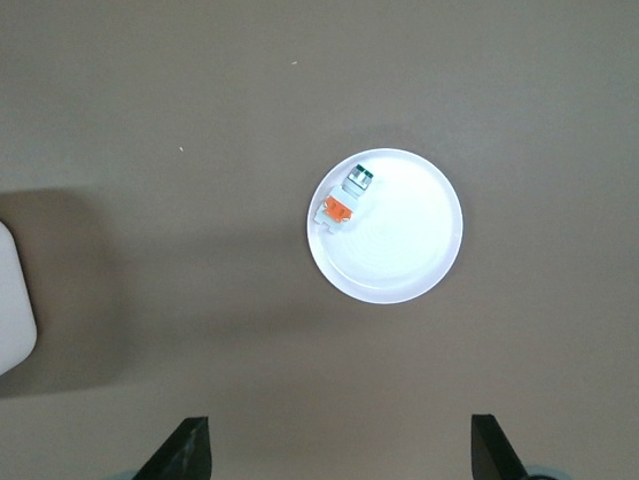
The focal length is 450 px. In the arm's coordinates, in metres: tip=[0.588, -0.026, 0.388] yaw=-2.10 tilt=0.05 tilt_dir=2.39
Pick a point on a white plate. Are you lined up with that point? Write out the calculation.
White plate: at (398, 244)
Spot straight below the gripper: (361, 259)
Error right in the picture ≈ 0.046 m
Error up in the picture ≈ 0.019 m
Picture right, in the arm's axes = (cos(yaw), sin(yaw)) = (cos(-2.10), sin(-2.10)) = (-0.505, -0.863)
Picture up, in the arm's axes = (-sin(yaw), cos(yaw)) = (0.863, -0.505)
Move = error right × picture right + error up × picture up = 0.046 × (-0.505, -0.863) + 0.019 × (0.863, -0.505) = (-0.007, -0.049) m
Target = tip + move = (0.588, -0.026) + (-0.007, -0.049) = (0.581, -0.075) m
Distance to move = √((-0.007)² + (-0.049)²) = 0.049 m
Lined up (within 0.02 m)? 0.049 ≥ 0.02, so no
